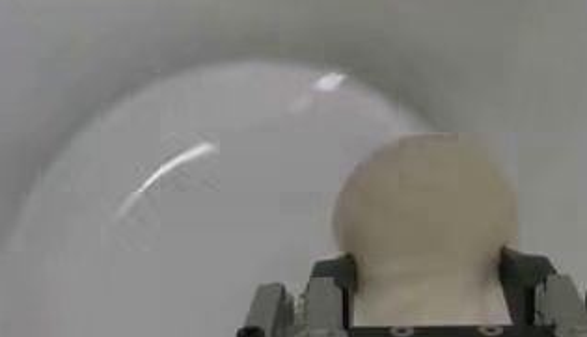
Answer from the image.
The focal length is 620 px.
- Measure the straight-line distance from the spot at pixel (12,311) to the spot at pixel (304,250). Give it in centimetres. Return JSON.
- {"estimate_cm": 17.6}
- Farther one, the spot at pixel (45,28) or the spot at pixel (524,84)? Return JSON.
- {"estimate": "spot at pixel (524,84)"}
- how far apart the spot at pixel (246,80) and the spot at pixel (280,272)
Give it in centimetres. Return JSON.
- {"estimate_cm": 13.3}
